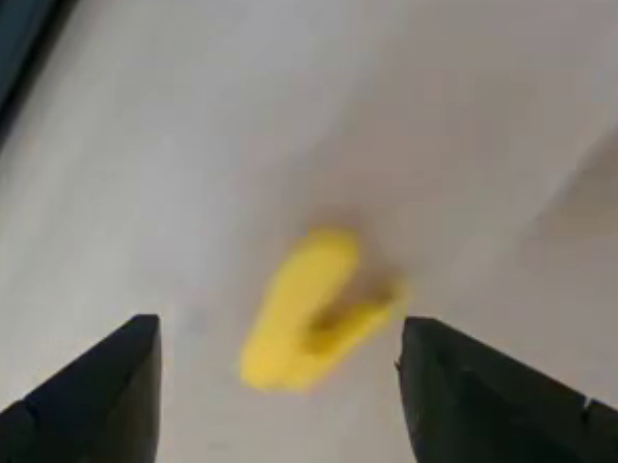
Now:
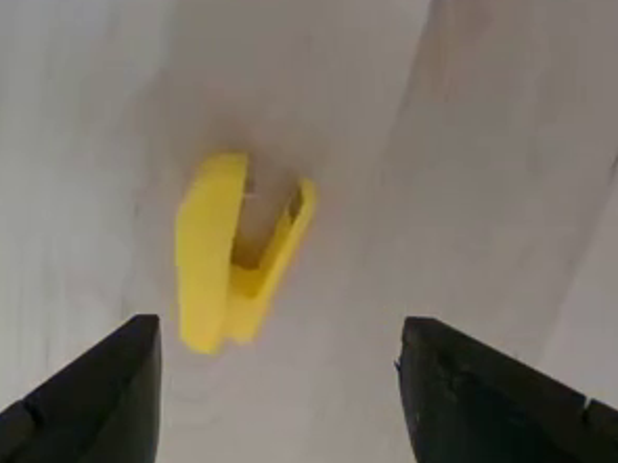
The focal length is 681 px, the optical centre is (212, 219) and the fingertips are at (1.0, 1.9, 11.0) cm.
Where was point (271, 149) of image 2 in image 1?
[384, 243]
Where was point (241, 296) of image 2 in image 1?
[307, 350]
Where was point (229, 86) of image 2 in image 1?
[368, 180]
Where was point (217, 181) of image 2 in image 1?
[328, 256]
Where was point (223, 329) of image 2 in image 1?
[282, 375]
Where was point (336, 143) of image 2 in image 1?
[441, 260]
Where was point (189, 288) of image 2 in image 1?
[262, 332]
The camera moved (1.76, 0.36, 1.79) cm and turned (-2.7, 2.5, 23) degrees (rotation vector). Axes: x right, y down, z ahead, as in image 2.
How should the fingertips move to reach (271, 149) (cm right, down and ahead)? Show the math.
Same point in image 1: (384, 243)
Lens distortion: small
Without the rotation = (384, 243) rotated by (2.7, -2.5, -23) degrees = (343, 149)
Shift in x = 343 - 271 = 72 px
Pixels from centre = 343 - 212 = 131 px
Depth = (focal length × move right - pixels from centre × move ahead) / shift = (681 × 1.76 - 131 × 1.79) / 72 = (1198.56 - 234.49) / 72 = 964.07 / 72 = 13.4 cm
Right of the camera = (x - centre x) × depth / focal length = (271 - 212) × 13.4 / 681 = 1.2 cm
Down from the camera = (y - centre y) × depth / focal length = (149 - 219) × 13.4 / 681 = -1.4 cm
From the fingertips = (right, down, depth) - fingertips = (1.2, -1.4, 13.4) - (1.0, 1.9, 11.0) = (0.2, -3.3, 2.4) cm
Would the fingertips close on that exact spot? no
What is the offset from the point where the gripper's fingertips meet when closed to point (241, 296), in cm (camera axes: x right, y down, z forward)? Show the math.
Same point in image 1: (307, 350)
Lens distortion: small
Without the rotation = (307, 350) rotated by (2.7, -2.5, -23) degrees = (314, 276)
Shift in x = 314 - 241 = 73 px
Pixels from centre = 314 - 212 = 102 px
Depth = (focal length × move right - pixels from centre × move ahead) / shift = (681 × 1.76 - 102 × 1.79) / 73 = (1198.56 - 182.58) / 73 = 1015.98 / 73 = 13.9 cm
Right of the camera = (x - centre x) × depth / focal length = (241 - 212) × 13.9 / 681 = 0.6 cm
Down from the camera = (y - centre y) × depth / focal length = (296 - 219) × 13.9 / 681 = 1.6 cm
From the fingertips = (right, down, depth) - fingertips = (0.6, 1.6, 13.9) - (1.0, 1.9, 11.0) = (-0.4, -0.3, 2.9) cm
Would the fingertips close on that exact spot? no
